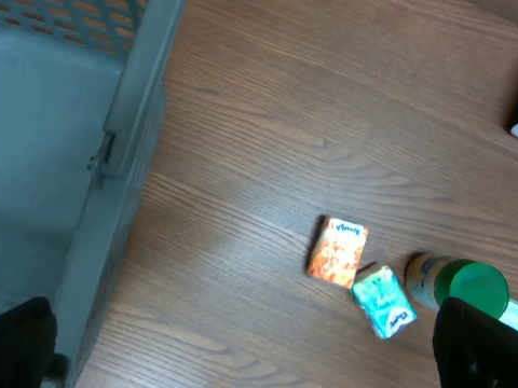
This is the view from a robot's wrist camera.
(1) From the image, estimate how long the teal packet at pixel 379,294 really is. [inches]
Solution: 3.1 inches
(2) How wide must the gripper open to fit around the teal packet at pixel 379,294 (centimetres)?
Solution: 5.1 centimetres
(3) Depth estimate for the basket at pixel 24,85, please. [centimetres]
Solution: 39.7 centimetres
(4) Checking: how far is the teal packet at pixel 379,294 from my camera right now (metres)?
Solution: 0.411 metres
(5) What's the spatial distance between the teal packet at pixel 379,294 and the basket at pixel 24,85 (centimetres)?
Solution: 47.7 centimetres
